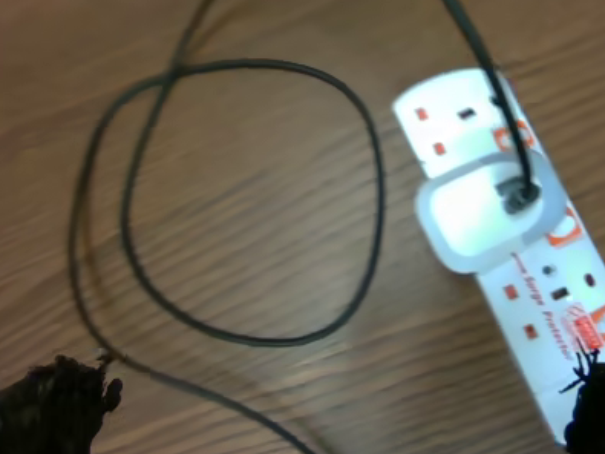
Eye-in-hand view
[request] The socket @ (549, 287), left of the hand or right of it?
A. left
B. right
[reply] B. right
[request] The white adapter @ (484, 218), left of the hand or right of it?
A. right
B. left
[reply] A. right
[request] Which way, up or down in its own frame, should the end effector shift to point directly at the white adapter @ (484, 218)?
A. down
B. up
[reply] A. down
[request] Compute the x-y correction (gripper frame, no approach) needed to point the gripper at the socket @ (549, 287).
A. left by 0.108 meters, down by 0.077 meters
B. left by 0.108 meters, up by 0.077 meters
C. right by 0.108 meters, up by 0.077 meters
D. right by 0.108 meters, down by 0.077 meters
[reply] D. right by 0.108 meters, down by 0.077 meters
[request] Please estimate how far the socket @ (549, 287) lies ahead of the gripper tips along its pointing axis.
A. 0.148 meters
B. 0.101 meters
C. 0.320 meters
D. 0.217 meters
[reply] A. 0.148 meters
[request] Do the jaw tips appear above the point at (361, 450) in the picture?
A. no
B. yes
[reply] B. yes
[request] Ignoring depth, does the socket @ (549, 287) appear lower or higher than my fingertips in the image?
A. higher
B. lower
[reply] A. higher
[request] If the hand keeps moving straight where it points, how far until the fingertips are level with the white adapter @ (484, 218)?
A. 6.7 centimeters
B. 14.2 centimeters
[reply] B. 14.2 centimeters
